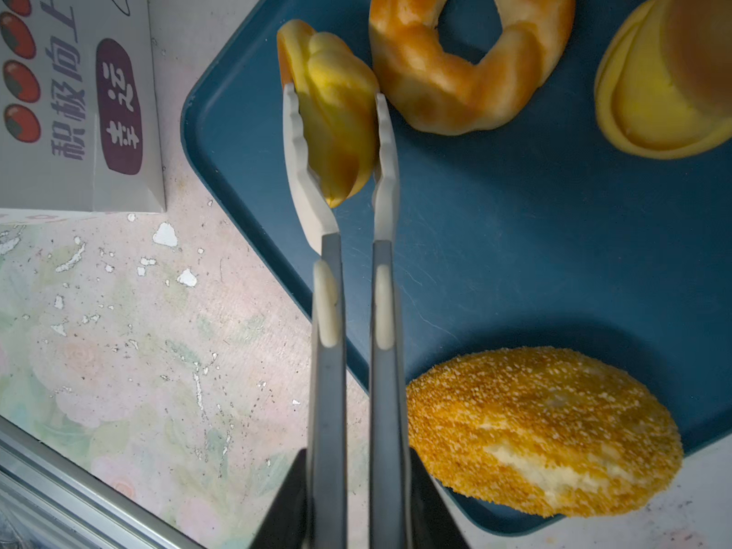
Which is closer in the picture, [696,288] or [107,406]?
[696,288]

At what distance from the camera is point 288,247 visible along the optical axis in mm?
226

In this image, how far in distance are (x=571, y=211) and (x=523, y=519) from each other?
0.215 meters

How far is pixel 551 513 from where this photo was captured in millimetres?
182

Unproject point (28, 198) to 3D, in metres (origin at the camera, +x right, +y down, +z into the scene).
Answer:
(-0.170, -0.036, 0.150)

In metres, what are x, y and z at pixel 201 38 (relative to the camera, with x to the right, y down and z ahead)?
(-0.113, -0.151, 0.214)

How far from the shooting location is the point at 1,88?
13.4 cm

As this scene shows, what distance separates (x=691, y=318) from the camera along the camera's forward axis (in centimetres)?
20.2

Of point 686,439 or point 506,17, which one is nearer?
point 506,17

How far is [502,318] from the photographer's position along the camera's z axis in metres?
0.214

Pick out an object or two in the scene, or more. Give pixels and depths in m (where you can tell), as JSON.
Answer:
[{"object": "tray", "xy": [524, 237], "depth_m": 0.205}, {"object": "twisted ring", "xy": [466, 71]}]

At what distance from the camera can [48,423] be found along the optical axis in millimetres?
285

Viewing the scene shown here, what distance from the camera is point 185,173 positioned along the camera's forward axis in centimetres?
23.1

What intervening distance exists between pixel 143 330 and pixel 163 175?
123 mm

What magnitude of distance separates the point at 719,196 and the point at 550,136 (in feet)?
0.331

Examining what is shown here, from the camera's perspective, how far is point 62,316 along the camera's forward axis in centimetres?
26.3

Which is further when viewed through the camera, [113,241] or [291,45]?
[113,241]

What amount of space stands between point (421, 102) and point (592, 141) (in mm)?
106
